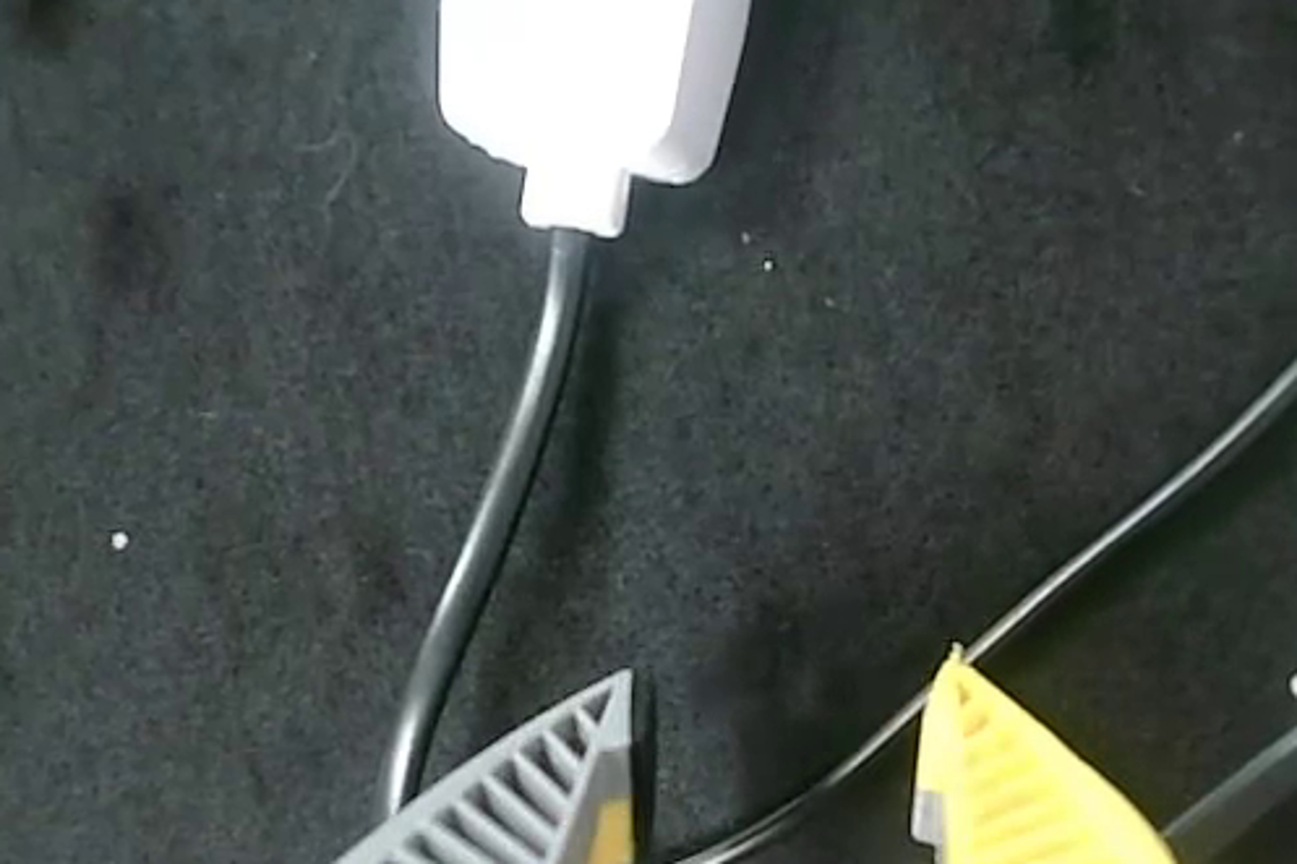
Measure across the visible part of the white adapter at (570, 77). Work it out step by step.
Real size ≈ 3.2 cm
Endpoints: (439, 77), (732, 77)
Size in pixels = 732 - 439 = 293 px
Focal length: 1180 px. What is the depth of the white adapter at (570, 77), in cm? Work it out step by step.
Distance = focal length * real size / size in pixels = 1180 * 3.2 / 293 = 12.9 cm
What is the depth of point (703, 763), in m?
0.14
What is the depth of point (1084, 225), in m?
0.13
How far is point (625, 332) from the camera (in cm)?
14.3
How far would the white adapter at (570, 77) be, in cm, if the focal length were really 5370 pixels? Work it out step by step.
Distance = focal length * real size / size in pixels = 5370 * 3.2 / 293 = 58.6 cm
